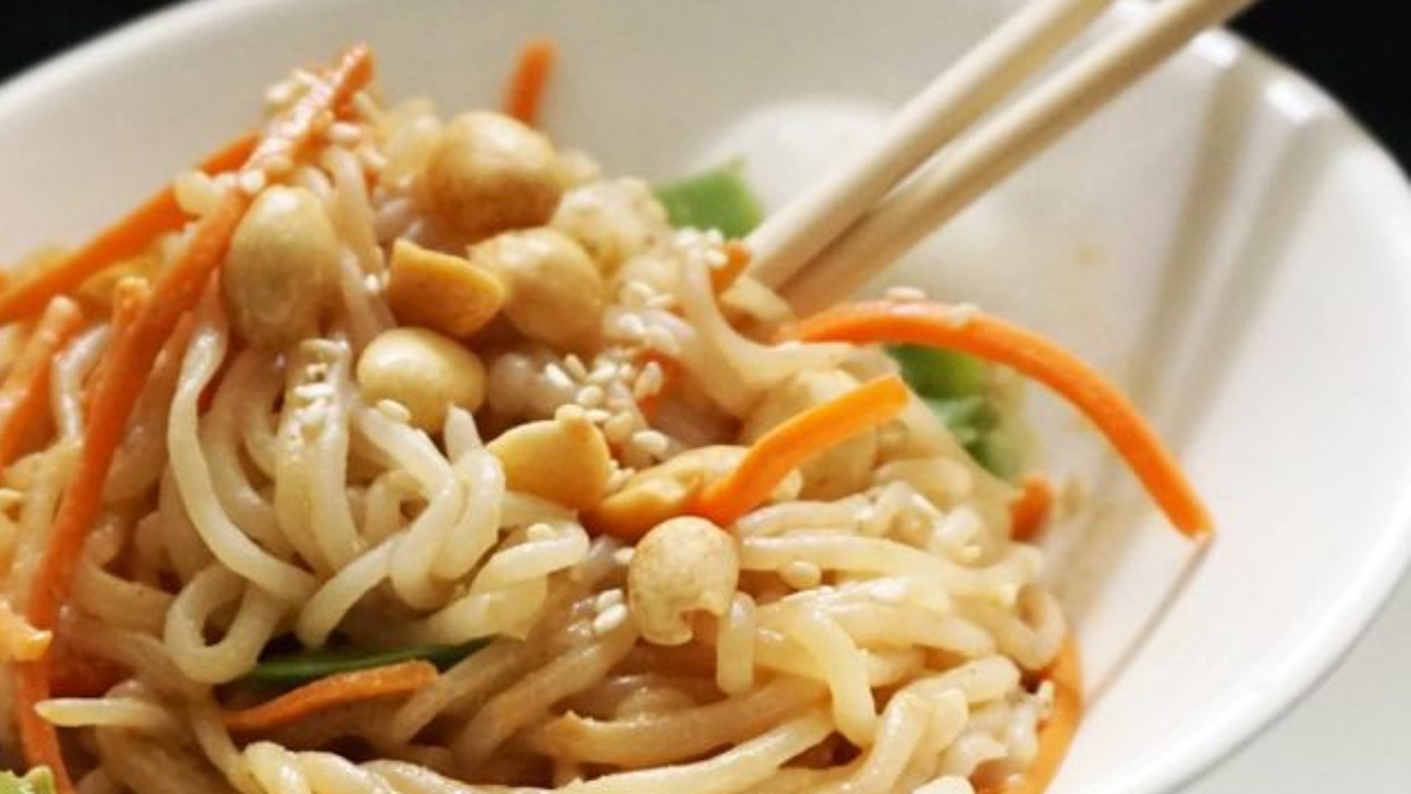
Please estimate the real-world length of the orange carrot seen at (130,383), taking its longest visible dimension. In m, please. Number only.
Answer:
0.068
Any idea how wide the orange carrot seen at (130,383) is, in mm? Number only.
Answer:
4
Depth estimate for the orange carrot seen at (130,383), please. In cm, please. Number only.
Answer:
25.8
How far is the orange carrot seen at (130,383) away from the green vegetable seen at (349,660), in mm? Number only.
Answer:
31
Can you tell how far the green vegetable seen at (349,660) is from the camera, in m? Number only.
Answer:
0.251
